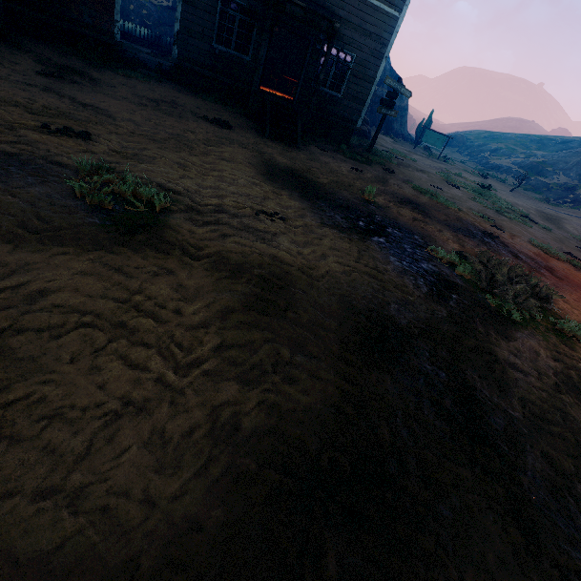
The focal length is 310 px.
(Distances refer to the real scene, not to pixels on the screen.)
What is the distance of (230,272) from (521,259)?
8.59 m

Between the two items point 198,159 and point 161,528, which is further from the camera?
point 198,159

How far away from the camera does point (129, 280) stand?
272 centimetres

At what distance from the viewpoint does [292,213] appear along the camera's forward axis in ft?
17.5

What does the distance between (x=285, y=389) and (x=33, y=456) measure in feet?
4.96

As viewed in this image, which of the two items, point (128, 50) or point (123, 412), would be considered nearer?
point (123, 412)

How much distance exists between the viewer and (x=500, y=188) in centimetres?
2637

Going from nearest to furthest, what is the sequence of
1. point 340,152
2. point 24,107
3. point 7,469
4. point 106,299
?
point 7,469, point 106,299, point 24,107, point 340,152

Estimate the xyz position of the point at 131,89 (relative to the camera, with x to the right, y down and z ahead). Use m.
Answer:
(-4.56, -5.76, 8.75)

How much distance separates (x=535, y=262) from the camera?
338 inches

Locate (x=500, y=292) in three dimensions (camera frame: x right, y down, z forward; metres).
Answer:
(3.59, 0.03, 5.21)

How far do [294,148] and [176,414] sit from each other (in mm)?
10244

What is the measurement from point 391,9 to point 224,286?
47.3 feet

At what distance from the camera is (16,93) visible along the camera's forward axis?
18.9ft

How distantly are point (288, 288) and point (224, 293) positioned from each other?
73 centimetres

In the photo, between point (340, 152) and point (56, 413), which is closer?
point (56, 413)

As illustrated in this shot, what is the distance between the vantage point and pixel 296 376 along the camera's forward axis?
8.21 feet

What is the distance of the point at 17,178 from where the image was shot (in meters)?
3.39

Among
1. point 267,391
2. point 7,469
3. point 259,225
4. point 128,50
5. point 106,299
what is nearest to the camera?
point 7,469

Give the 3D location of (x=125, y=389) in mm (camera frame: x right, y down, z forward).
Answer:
(-1064, 639, 1974)

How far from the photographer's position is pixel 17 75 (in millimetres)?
6726

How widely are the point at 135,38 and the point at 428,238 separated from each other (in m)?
25.5

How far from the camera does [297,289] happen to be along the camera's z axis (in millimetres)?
3431
